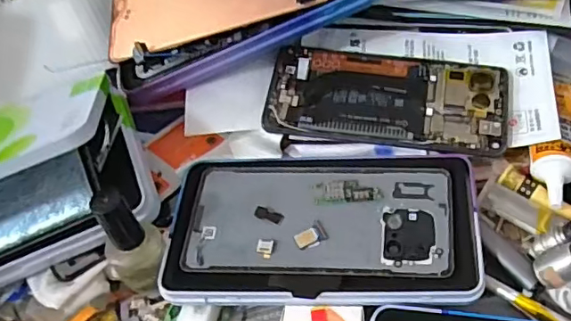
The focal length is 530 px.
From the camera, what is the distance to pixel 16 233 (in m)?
0.338

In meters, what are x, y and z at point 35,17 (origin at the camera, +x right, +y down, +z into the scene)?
(-0.176, -0.102, 0.432)

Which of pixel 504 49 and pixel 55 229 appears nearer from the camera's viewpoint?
pixel 55 229

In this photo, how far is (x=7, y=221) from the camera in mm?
341

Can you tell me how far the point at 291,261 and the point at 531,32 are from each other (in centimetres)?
24.4

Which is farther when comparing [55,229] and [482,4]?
[482,4]

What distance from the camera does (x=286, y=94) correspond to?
1.228 feet

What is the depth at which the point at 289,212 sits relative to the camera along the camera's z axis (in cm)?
33.3

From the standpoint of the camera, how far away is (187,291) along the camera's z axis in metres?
0.318

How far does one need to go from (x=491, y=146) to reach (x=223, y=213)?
180 millimetres

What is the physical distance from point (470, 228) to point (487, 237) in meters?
0.016

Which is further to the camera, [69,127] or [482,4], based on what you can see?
[482,4]

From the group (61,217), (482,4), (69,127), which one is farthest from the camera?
(482,4)

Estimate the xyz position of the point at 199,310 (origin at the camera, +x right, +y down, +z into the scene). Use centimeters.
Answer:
(-4.8, 8.9, 32.0)

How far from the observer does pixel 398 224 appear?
12.53 inches

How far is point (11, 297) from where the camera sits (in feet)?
1.204

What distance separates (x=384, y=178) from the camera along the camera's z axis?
0.336 meters

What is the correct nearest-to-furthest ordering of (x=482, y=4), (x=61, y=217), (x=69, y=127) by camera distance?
(x=69, y=127)
(x=61, y=217)
(x=482, y=4)

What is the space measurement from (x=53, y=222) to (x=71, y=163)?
0.037m

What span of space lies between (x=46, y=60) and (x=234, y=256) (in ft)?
0.690

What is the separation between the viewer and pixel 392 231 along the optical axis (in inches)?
12.47

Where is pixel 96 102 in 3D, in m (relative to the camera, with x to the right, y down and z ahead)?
(-0.105, -0.032, 0.331)

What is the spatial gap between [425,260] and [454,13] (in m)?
0.192
